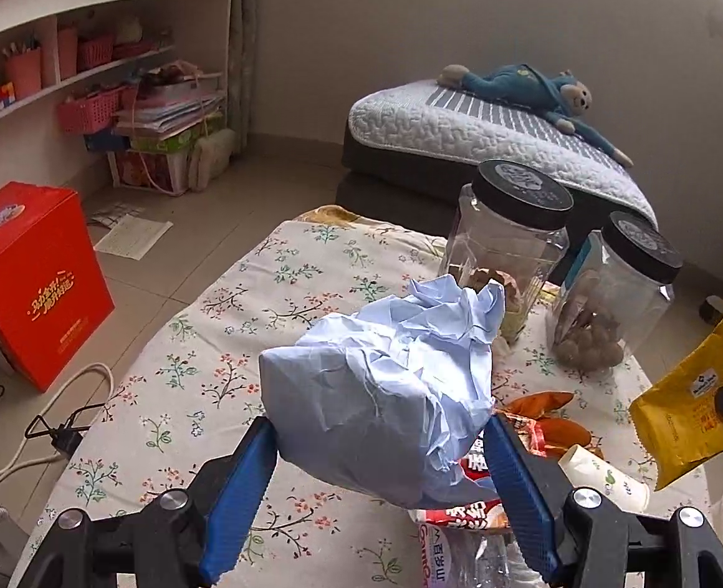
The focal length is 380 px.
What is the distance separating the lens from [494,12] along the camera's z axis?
2.722 feet

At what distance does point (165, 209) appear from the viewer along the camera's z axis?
39.82 inches

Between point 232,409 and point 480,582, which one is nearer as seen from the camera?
point 480,582

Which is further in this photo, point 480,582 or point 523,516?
point 480,582

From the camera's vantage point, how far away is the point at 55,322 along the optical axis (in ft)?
1.79

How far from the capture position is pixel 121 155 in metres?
1.03

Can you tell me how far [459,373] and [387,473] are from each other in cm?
3.7

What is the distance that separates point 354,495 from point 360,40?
1184 millimetres

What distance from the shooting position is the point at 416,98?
654 mm

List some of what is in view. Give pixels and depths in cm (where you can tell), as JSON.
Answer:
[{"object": "snack wrapper", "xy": [705, 388]}, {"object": "crumpled paper", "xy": [388, 388], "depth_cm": 9.3}, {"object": "cream tablecloth", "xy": [288, 544], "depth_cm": 22.0}]

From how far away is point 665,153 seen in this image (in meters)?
0.89

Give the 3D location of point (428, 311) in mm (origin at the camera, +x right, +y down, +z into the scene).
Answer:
(22, 6, 128)

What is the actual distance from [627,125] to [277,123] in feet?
3.80

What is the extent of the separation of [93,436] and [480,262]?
1.229ft

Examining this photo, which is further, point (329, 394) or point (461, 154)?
point (461, 154)

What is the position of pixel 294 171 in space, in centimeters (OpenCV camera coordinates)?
(-22.3, -40.7, 122.3)

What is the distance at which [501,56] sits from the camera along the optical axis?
0.91 meters

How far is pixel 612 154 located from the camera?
2.083ft
